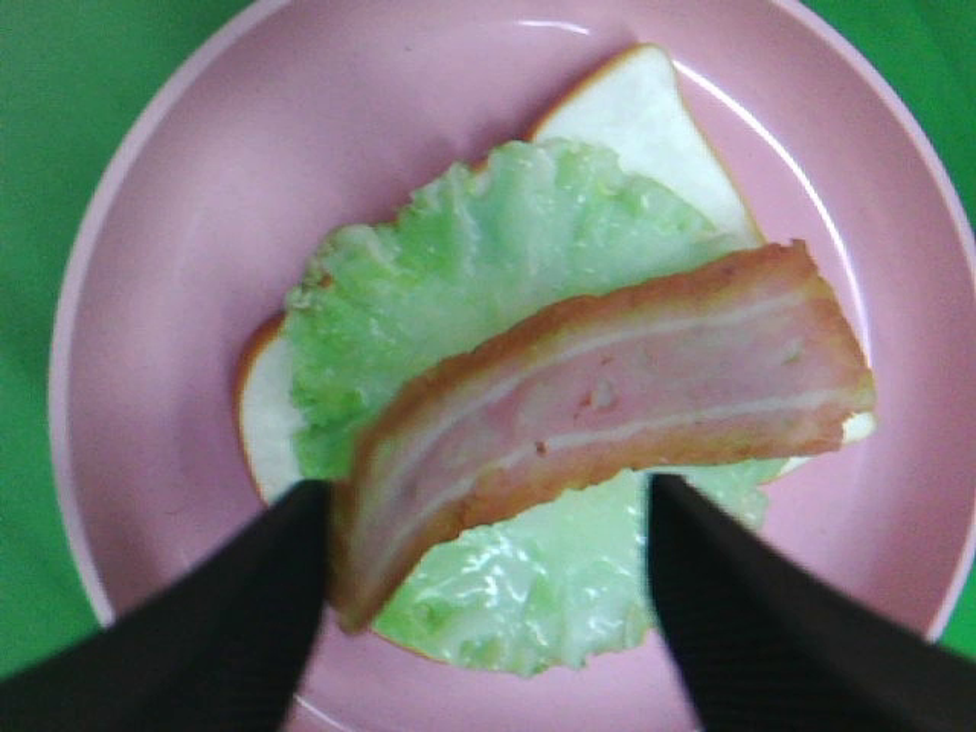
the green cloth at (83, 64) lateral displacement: left 8.9 centimetres
